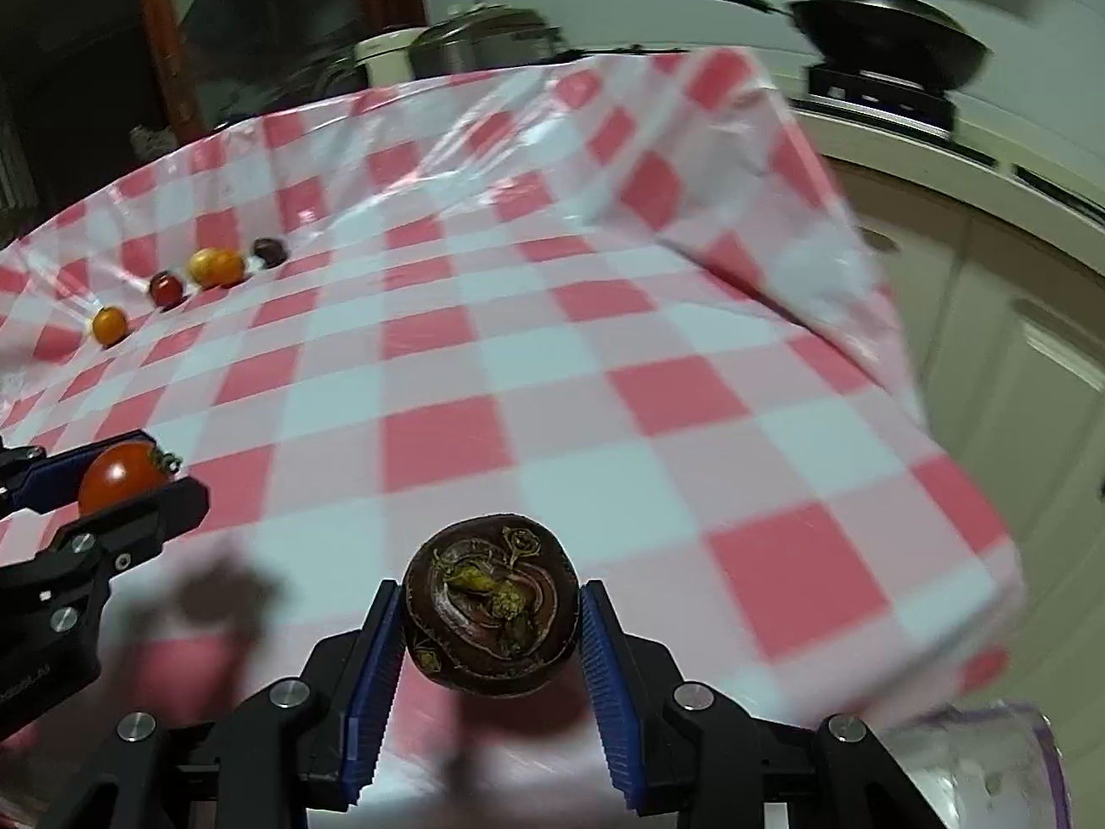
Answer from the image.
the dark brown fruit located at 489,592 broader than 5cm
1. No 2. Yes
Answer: 1
